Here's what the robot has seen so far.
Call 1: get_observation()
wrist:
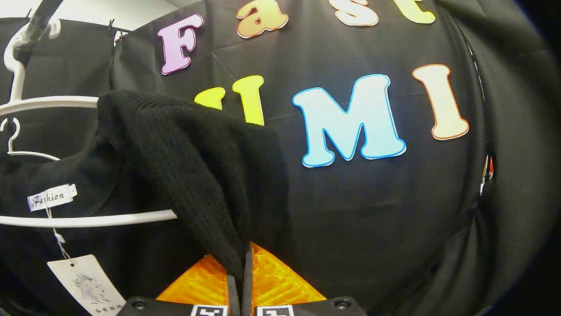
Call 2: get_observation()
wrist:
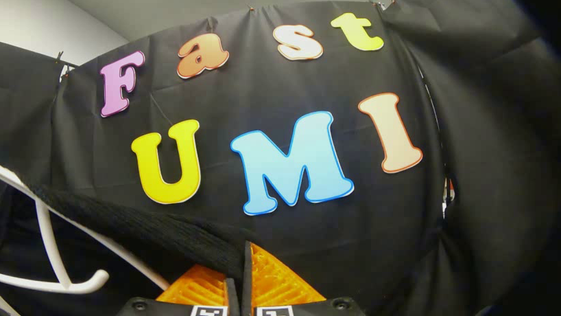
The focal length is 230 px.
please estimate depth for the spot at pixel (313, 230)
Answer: Close to 63.1 centimeters.
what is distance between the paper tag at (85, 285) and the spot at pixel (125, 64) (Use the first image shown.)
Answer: Looks like 125.2 centimeters.
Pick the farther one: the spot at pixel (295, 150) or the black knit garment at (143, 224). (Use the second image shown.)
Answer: The spot at pixel (295, 150), I'd say.
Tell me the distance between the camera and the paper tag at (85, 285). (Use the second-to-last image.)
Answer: The depth is 9.6 centimeters.
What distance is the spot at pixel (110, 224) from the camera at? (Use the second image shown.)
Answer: 9.9 centimeters or so.
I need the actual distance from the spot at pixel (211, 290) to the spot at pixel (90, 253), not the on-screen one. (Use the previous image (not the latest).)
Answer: It comes to 11.8 centimeters.
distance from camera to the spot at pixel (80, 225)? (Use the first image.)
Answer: Estimated at 9.4 centimeters.
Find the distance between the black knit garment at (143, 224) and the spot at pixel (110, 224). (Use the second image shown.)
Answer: Estimated: 2.4 centimeters.
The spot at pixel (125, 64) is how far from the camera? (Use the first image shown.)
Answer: Looks like 87.6 centimeters.
